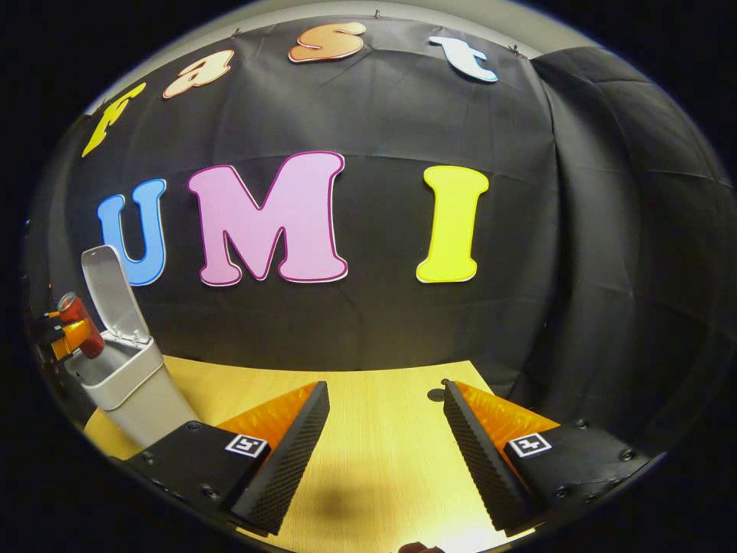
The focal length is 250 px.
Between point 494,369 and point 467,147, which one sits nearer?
point 467,147

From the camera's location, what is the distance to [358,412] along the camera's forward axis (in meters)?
0.483

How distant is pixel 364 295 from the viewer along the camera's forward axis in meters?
0.559

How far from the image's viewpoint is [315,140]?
1.414 ft

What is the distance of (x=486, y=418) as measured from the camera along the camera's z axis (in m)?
0.086

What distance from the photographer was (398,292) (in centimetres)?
56.7

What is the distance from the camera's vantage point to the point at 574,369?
0.471 m

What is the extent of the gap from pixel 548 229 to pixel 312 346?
76.9 centimetres

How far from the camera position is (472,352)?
667 mm

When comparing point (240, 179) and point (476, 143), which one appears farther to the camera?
point (476, 143)

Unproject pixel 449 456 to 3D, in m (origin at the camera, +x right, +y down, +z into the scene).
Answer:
(0.152, 0.392, 0.328)

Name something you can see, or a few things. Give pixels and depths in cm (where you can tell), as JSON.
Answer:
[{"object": "garbage bin", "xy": [128, 392]}, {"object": "bare desktop", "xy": [374, 430], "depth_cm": 42.4}, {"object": "pop can", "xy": [93, 344]}]

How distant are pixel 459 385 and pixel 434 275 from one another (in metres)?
0.456

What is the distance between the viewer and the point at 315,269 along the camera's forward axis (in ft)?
1.705

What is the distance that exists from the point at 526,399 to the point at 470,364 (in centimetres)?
31.6

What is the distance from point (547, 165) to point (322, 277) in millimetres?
730

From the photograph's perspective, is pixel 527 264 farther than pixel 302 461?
Yes

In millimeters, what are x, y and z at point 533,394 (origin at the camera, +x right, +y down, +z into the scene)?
(565, 456, 604)
